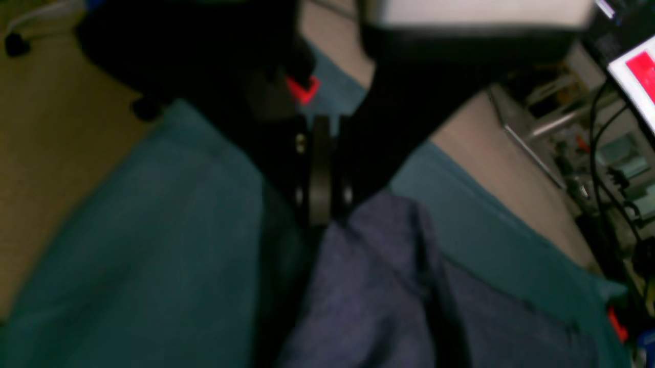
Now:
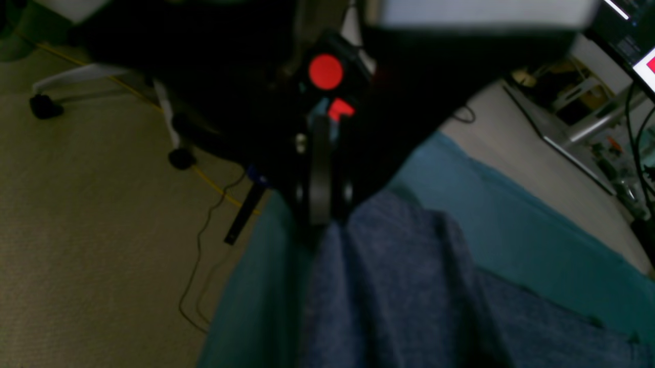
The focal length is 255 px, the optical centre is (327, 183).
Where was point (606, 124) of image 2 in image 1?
[570, 121]
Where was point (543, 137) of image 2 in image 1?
[505, 126]
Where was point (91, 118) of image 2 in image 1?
[55, 58]
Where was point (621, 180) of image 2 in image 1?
[575, 176]
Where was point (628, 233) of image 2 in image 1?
[571, 226]
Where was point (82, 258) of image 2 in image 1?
[34, 201]
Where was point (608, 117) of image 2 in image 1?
[573, 114]
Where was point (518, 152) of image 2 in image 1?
[468, 136]
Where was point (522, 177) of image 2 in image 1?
[461, 158]
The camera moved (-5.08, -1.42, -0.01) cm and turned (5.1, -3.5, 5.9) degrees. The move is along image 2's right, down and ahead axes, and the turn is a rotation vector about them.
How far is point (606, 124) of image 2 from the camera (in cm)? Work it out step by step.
Match in image 1: (570, 121)
Lens distortion: too large to triangulate
Depth by eye ≈ 65.6 cm
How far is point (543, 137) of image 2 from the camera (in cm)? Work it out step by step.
Match in image 1: (505, 126)
Lens distortion: too large to triangulate
Depth by eye ≈ 59.7 cm
